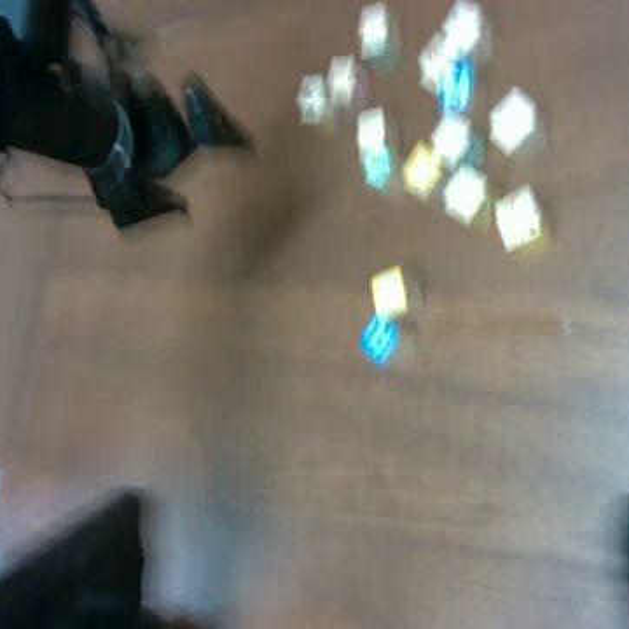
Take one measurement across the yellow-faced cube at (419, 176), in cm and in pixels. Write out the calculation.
Physical span ≈ 3.7 cm
Edges: (411, 192), (432, 154)
Span in the image = √((432 − 411)² + (192 − 154)²) = 43 px
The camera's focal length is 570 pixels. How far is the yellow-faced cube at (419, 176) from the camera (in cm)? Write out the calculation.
Depth = focal length × physical span ÷ span in the image = 570 × 3.7 ÷ 43 = 49.0 cm
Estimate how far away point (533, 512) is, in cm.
40.7
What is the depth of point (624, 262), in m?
0.41
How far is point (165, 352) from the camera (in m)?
0.69
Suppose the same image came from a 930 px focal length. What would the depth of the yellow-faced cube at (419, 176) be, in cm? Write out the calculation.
Depth = focal length × physical span ÷ span in the image = 930 × 3.7 ÷ 43 = 80.0 cm
